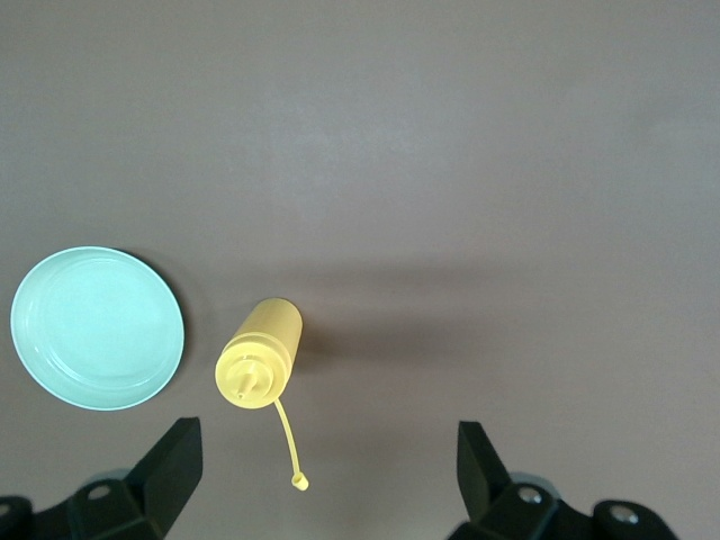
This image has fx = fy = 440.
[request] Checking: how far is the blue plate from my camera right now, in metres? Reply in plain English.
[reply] 0.525 m, roughly.
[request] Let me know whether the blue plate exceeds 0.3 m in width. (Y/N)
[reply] N
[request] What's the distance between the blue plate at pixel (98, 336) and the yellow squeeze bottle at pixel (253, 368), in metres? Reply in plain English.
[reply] They're about 0.278 m apart.
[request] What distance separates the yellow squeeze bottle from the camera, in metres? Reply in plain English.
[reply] Approximately 0.368 m.
